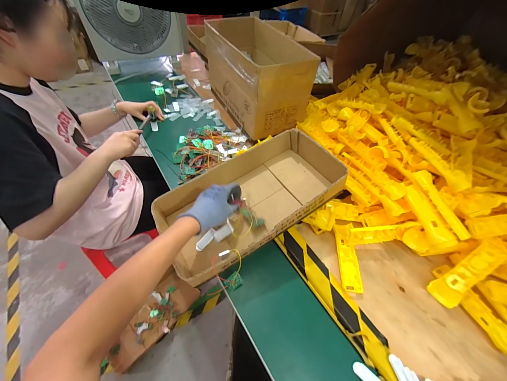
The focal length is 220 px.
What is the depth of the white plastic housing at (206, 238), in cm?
49.9
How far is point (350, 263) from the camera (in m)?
0.491
